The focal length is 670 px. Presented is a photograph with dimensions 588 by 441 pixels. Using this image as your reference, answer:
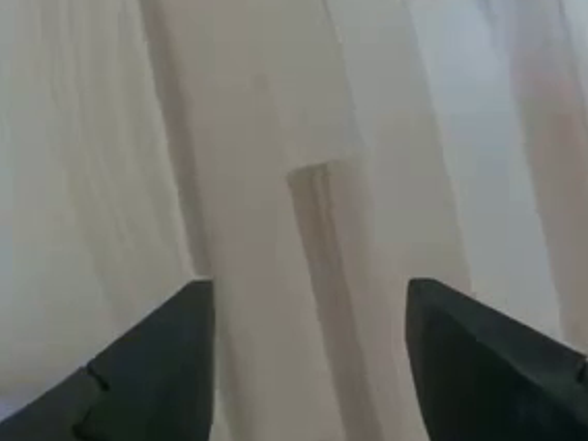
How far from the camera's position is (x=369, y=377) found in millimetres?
396

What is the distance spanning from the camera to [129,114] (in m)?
0.24

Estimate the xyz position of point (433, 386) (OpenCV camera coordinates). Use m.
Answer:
(0.019, 0.023, 0.095)

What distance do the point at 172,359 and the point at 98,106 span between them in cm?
18.5

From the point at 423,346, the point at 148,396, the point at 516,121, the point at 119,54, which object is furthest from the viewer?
the point at 516,121

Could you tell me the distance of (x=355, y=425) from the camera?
1.308ft

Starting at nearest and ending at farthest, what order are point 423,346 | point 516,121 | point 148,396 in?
point 148,396 → point 423,346 → point 516,121

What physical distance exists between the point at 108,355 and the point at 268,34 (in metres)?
0.33

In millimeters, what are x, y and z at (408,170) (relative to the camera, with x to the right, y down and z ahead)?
(64, -29, 384)

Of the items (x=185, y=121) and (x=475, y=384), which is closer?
(x=475, y=384)

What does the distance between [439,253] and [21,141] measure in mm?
238

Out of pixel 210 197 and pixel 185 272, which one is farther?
pixel 210 197

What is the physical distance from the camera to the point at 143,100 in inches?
9.44

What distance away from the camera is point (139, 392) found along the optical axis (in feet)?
0.22

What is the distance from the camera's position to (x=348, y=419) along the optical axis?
399 millimetres

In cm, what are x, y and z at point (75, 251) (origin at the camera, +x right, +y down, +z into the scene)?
(-8.2, 1.2, 24.7)

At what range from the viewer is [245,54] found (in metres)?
0.38

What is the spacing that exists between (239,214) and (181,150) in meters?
0.05

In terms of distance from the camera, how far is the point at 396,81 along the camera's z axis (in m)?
0.38

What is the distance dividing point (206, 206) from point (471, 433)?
1.041 feet

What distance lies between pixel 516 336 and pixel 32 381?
216 mm

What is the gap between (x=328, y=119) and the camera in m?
0.38
